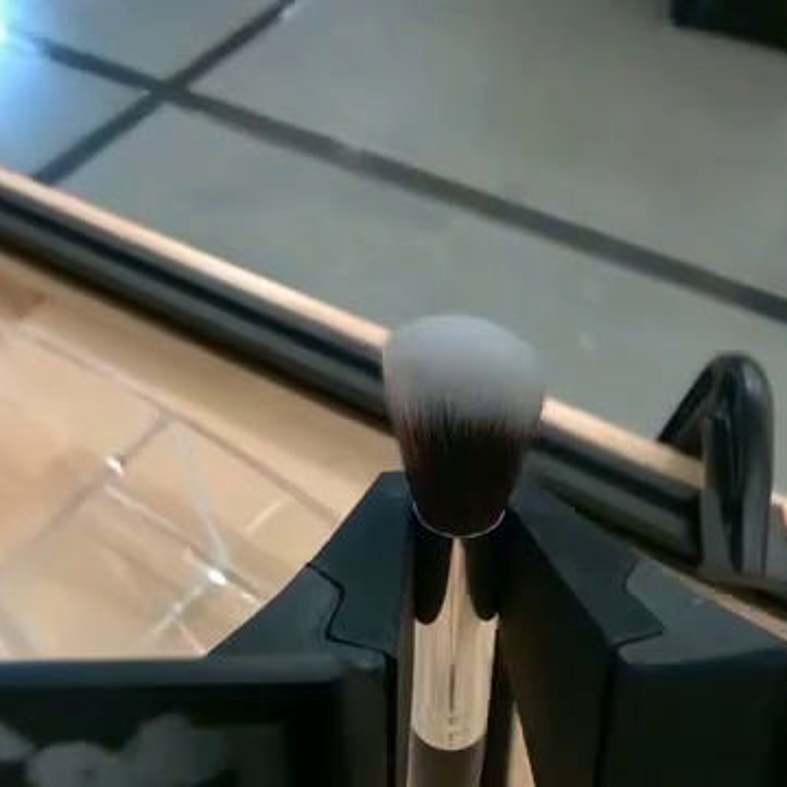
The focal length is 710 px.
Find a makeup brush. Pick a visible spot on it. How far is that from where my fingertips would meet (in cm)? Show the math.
Where the fingertips would meet: pixel (464, 508), depth ≈ 10.9 cm
Makeup brush: pixel (466, 390), depth ≈ 9.2 cm
Forward = object depth − fingertip depth = 9.2 − 10.9 = -1.7 cm
Right of the fingertips ≈ -0.1 cm
Down from the fingertips ≈ -1.8 cm
Distance = √(forward² + right² + down²) = √((-1.7)² + (-0.1)² + (-1.8)²) = 2.5 cm
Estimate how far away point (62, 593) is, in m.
0.210
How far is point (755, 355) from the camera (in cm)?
138.4
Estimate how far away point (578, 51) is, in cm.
201.7
